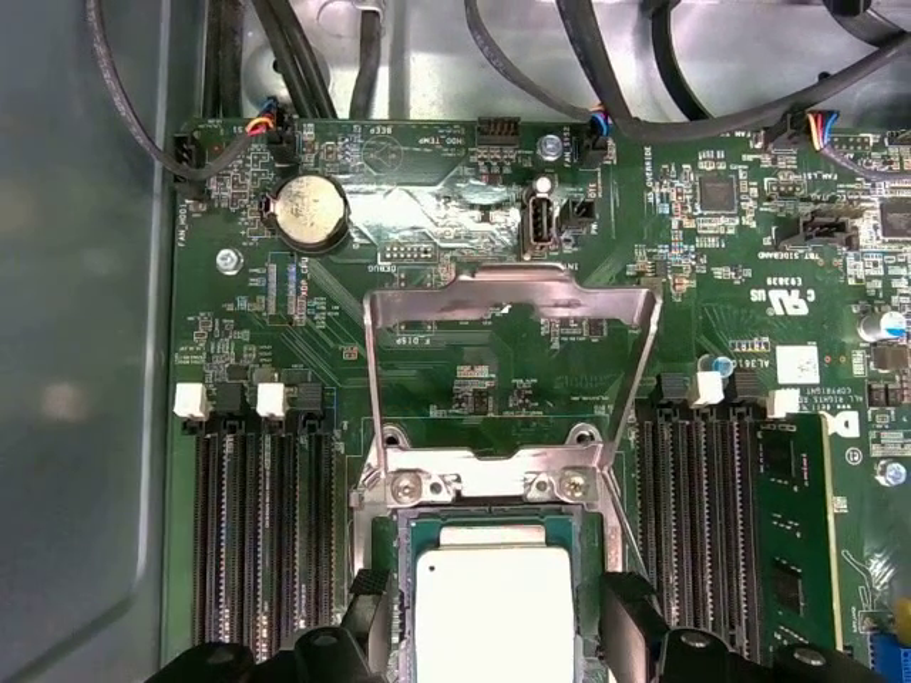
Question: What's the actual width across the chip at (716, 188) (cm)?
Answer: Roughly 1.1 centimetres.

